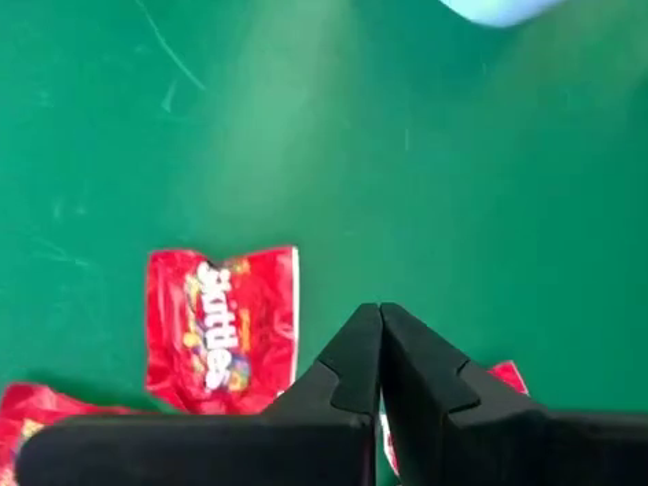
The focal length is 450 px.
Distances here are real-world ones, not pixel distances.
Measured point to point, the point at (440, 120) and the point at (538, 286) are 12 cm apart.
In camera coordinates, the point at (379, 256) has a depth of 24 cm.
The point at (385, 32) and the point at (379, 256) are 13 cm apart.
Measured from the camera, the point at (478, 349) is 25 cm away.
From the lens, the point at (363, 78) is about 24 cm away.
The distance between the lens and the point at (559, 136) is 27 cm.
